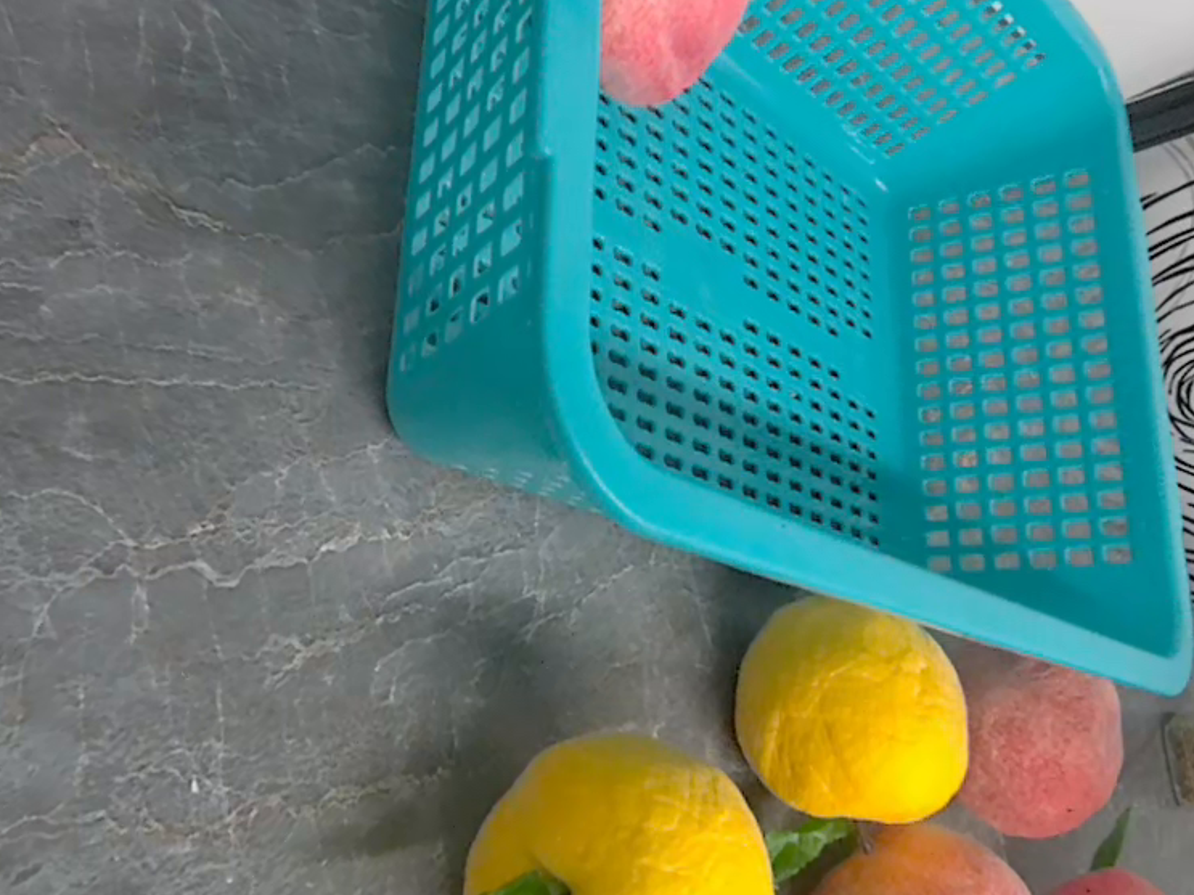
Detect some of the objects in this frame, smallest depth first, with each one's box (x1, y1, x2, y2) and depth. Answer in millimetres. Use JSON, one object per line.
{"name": "yellow fruit", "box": [734, 598, 969, 823], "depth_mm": 338}
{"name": "pink peach", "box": [951, 644, 1123, 837], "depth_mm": 429}

